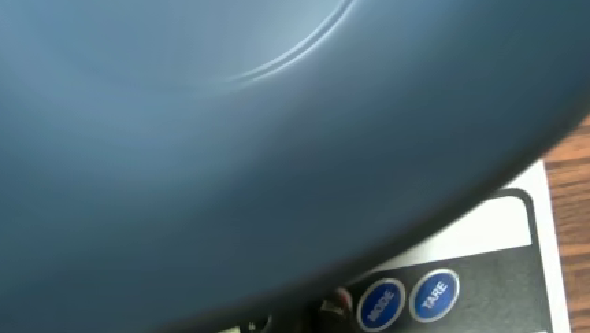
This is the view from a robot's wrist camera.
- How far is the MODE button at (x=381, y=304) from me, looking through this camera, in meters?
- That's 0.12 meters.
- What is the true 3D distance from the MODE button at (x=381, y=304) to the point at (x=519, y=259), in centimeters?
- The distance is about 4 centimeters.
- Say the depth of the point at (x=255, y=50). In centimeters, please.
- Depth: 12 centimeters.
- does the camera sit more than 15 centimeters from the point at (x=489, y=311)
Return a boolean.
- False
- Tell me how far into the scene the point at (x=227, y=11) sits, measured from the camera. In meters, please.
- The depth is 0.12 meters.
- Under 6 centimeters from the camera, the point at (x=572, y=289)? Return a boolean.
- False
